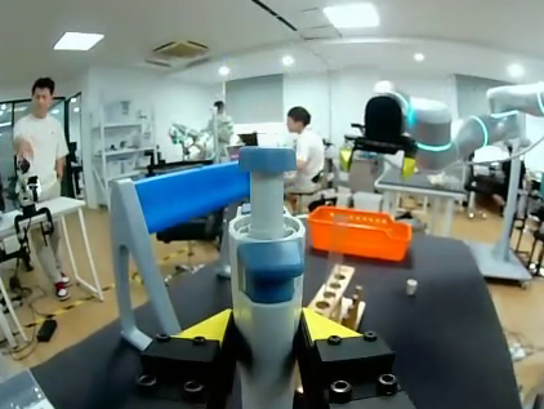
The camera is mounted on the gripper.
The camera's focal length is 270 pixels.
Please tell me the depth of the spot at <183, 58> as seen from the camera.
4.35 m
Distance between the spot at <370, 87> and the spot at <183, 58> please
3.64 m
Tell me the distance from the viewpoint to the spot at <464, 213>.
3.74 m
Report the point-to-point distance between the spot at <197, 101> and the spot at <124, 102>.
2.05 m
